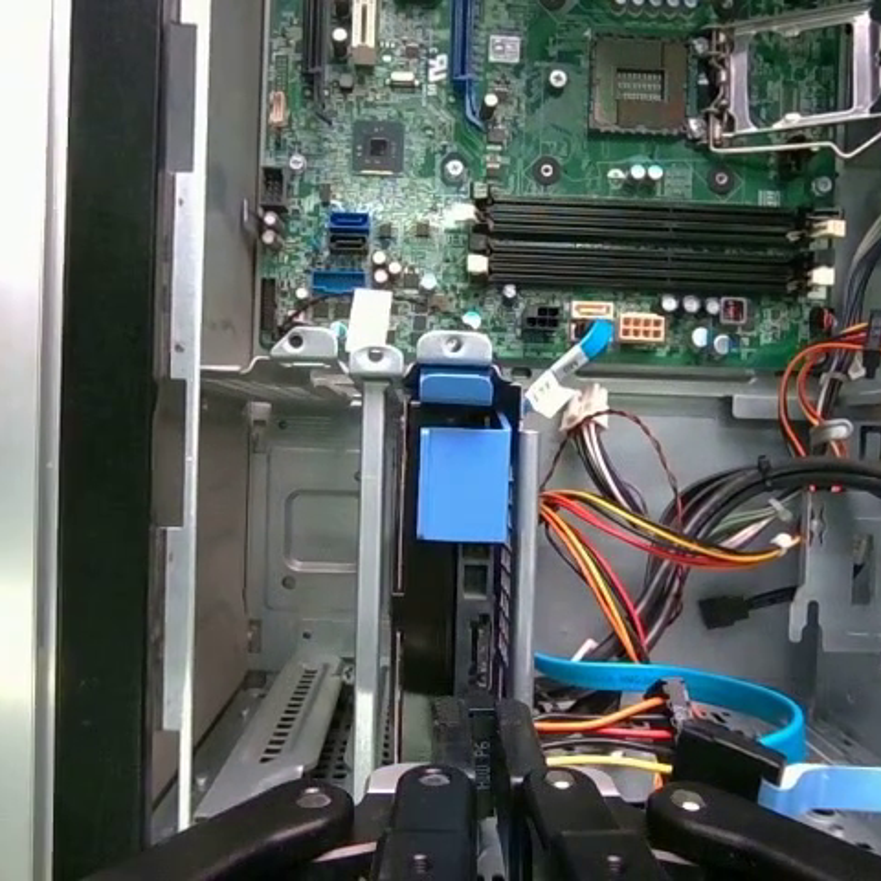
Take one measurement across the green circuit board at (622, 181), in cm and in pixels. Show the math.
True span: about 23.5 cm
Opposite edges: (276, 181), (832, 181)
Span in the image = 832 - 276 = 556 px
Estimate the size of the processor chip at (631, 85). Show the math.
True span: about 4.2 cm
Opposite edges: (590, 85), (687, 85)
Span in the image = 687 - 590 = 97 px
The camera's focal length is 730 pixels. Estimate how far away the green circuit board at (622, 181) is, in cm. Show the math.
Depth = focal length * true span / span in the image = 730 * 23.5 / 556 = 30.9 cm
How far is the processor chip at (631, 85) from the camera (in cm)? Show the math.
Depth = focal length * true span / span in the image = 730 * 4.2 / 97 = 31.6 cm
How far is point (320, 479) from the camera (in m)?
0.322
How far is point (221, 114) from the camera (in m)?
0.255
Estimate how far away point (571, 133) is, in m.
0.307
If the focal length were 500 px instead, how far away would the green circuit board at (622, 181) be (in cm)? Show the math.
Depth = focal length * true span / span in the image = 500 * 23.5 / 556 = 21.1 cm
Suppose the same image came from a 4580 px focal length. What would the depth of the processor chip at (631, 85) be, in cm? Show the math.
Depth = focal length * true span / span in the image = 4580 * 4.2 / 97 = 198.3 cm
